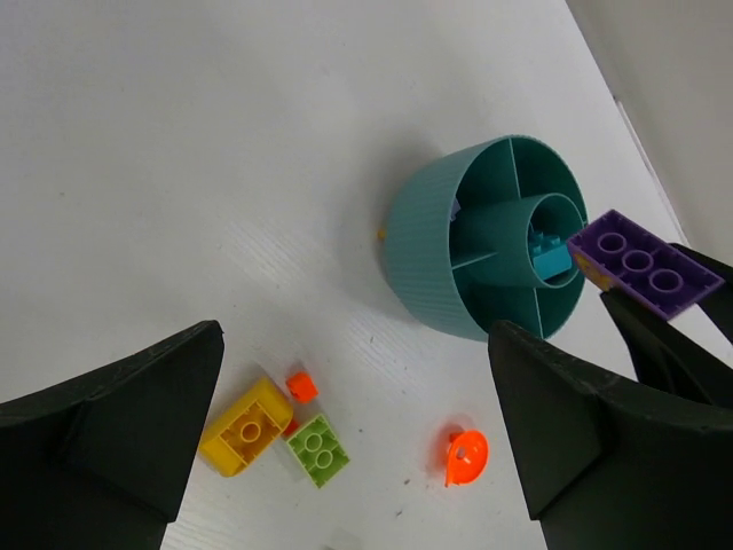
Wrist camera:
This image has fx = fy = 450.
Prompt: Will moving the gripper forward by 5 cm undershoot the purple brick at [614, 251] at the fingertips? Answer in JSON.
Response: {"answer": true}

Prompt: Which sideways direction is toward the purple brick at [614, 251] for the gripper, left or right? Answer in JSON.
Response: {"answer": "right"}

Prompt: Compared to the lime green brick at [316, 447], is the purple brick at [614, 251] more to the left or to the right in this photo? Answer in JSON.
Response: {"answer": "right"}

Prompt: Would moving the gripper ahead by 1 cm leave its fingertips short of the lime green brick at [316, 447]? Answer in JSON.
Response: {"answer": true}

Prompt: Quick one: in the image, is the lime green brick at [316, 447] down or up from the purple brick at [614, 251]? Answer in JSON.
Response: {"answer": "down"}

